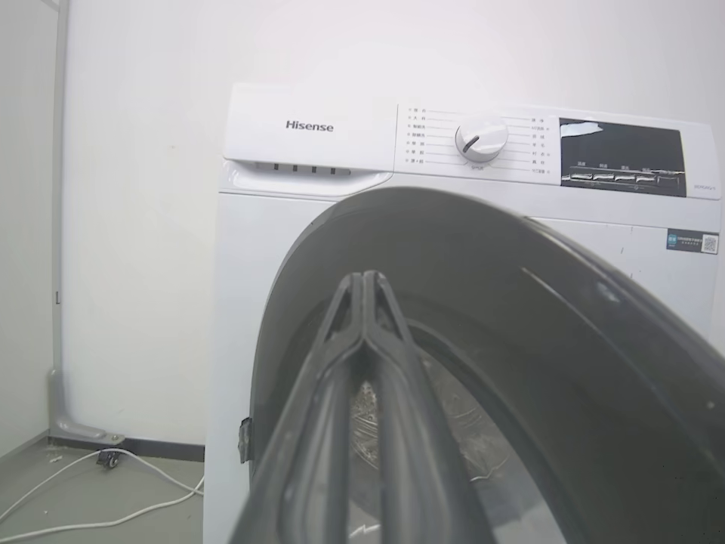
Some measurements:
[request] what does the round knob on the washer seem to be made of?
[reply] plastic, by the look of it
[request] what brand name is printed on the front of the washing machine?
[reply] hisense
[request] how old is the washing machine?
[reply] the photo doesn't show how old it is.
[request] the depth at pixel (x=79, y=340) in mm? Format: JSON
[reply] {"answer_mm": 1073}
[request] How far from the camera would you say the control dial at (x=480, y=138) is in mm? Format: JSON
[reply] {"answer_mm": 405}
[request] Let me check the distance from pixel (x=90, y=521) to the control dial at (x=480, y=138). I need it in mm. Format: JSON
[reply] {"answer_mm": 1142}
